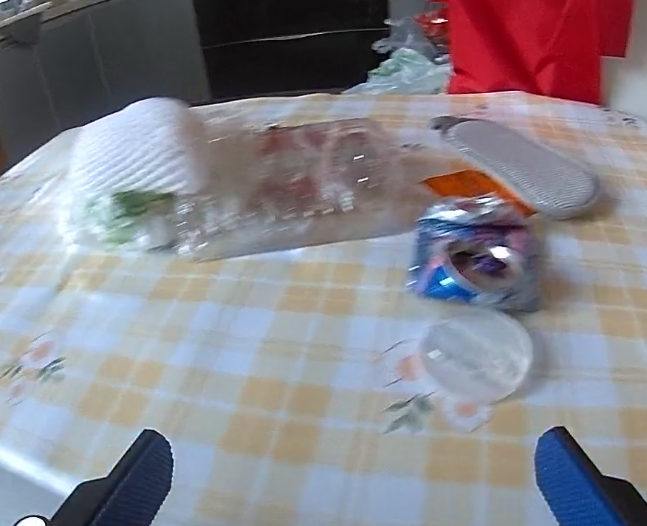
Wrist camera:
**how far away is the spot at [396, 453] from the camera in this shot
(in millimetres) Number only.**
204

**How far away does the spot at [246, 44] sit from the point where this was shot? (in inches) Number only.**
77.5

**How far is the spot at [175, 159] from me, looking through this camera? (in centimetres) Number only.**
31.0

